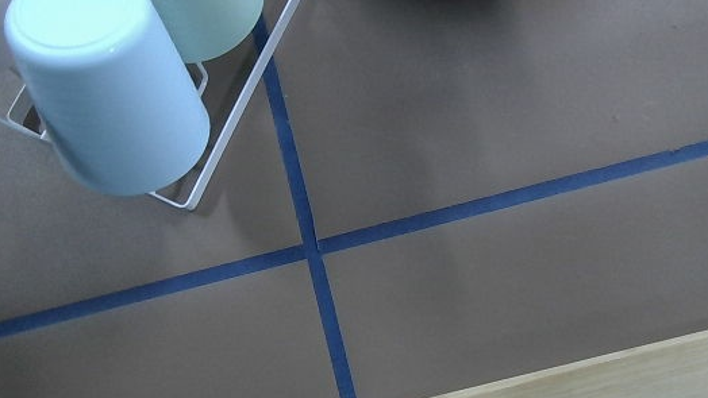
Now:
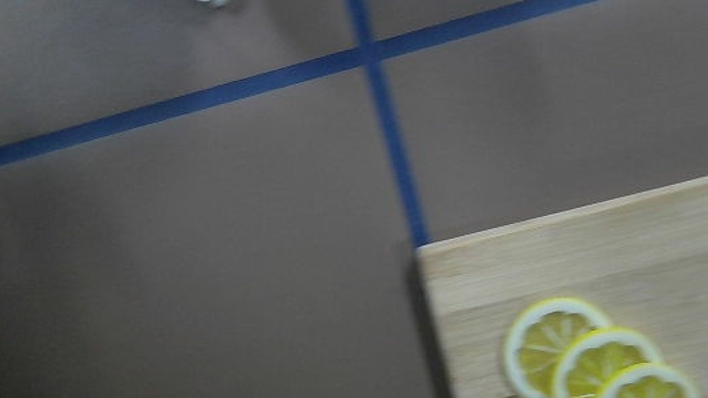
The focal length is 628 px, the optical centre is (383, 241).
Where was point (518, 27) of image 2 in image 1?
[434, 231]
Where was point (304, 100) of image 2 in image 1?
[256, 287]
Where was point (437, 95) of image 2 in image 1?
[367, 284]
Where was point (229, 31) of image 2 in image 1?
[197, 230]
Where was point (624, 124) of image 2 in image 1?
[525, 312]
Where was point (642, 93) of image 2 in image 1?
[538, 286]
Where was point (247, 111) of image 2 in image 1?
[208, 295]
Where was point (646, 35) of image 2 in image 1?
[539, 239]
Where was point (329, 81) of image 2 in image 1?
[277, 272]
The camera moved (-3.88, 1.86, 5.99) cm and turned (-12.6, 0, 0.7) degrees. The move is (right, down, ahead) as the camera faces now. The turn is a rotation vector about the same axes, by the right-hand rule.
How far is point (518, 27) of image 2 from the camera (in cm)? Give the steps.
Same point in image 1: (434, 231)
Lens distortion: small
Without the rotation = (434, 231) rotated by (12.6, 0, -0.7) degrees = (434, 89)
Shift in x = 434 - 518 = -84 px
Pixels from centre = 434 - 383 = 51 px
Depth = (focal length * move right - pixels from centre * move ahead) / shift = (628 * (-3.88) - 51 * 5.99) / (-84) = (-2436.64 - 305.49) / (-84) = -2742.13 / (-84) = 32.6 cm
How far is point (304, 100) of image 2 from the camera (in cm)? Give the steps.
Same point in image 1: (256, 287)
Lens distortion: small
Without the rotation = (256, 287) rotated by (12.6, 0, -0.7) degrees = (255, 150)
Shift in y = 150 - 100 = 50 px
Pixels from centre = 150 - 241 = -91 px
Depth = (focal length * move down - pixels from centre * move ahead) / shift = (628 * 1.86 - (-91) * 5.99) / 50 = (1168.08 - (-545.09)) / 50 = 1713.17 / 50 = 34.3 cm
